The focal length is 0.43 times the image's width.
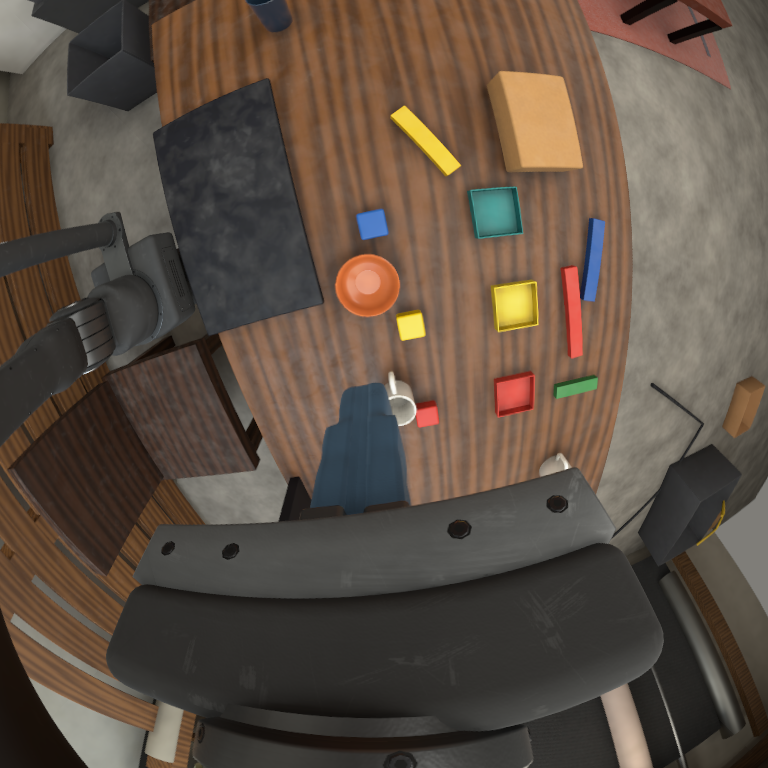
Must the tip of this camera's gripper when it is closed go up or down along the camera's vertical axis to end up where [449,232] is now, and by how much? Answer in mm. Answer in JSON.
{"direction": "up", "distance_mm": 305}

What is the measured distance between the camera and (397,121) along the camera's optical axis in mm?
462

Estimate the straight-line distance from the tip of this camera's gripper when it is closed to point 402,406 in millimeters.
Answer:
603

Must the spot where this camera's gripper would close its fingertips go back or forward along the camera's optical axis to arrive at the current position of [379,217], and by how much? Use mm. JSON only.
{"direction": "forward", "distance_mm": 387}

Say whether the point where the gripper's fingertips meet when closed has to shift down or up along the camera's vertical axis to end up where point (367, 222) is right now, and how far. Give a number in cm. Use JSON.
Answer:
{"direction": "up", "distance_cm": 30.2}

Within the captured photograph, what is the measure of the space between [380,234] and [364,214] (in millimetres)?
48

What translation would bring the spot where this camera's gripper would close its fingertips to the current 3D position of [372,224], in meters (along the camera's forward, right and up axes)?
(0.392, -0.013, 0.299)

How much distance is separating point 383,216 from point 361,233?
51mm

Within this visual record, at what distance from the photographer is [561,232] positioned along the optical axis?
577mm

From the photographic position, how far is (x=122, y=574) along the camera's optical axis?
3.834 feet

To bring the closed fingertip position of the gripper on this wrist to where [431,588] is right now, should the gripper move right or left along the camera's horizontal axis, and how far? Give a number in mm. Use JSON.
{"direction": "right", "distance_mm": 16}

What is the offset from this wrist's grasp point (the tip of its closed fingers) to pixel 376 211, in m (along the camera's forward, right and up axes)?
(0.381, -0.006, 0.321)

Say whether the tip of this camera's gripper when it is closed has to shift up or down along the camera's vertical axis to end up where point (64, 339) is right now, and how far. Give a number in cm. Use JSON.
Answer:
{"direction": "up", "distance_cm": 7.0}

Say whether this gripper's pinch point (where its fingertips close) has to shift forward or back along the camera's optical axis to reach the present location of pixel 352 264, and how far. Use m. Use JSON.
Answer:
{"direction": "forward", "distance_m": 0.437}

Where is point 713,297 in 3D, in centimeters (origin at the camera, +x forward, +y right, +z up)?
(137.4, 226.9, 59.6)

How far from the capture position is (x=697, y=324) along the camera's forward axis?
1.470 m

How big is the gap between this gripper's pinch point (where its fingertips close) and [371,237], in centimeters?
49.1

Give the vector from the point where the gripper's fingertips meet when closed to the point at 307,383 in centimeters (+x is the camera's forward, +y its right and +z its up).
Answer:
(57.6, -16.6, 1.0)

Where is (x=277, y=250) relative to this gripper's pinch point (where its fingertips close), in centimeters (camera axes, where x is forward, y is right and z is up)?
(42.2, -19.9, 26.8)

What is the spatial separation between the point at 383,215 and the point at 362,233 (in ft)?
0.167
